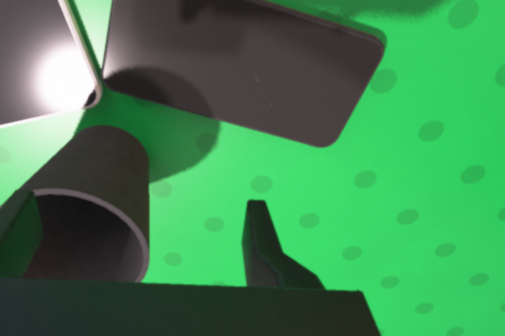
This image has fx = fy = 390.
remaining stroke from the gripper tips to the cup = 8.7 cm
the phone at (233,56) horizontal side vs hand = right
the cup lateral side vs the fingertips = left
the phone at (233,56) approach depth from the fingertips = 10.9 cm
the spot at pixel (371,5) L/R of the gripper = right
